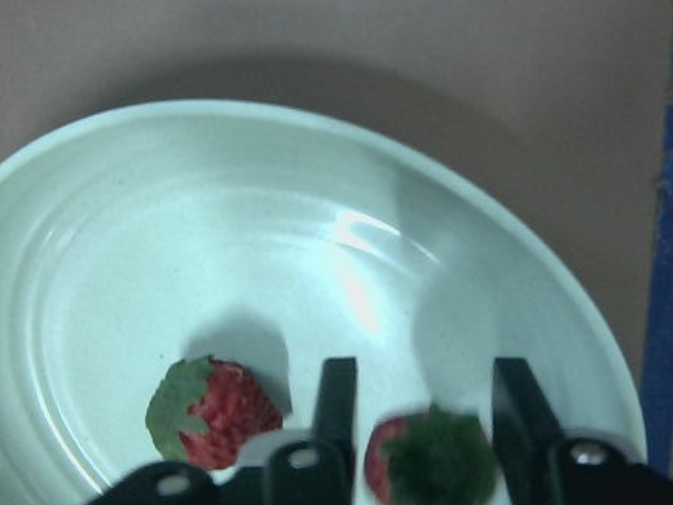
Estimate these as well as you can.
Input: If you measured straight from point (670,161) to point (621,99) with a ruler, what would you get in centimetres? No need to be exact. Spell it out.
Output: Two centimetres
Input: I'd like the distance from the camera to point (45,348). Give it in centimetres. No need to be exact. Spell it out.
Output: Twenty-two centimetres
Input: depth from camera for point (621,99)
Give it in centimetres. No need to be exact. Spell it out.
Output: Sixteen centimetres
Input: Point (465,371): more than 10 centimetres from the lens or not? Yes or no?
Output: Yes
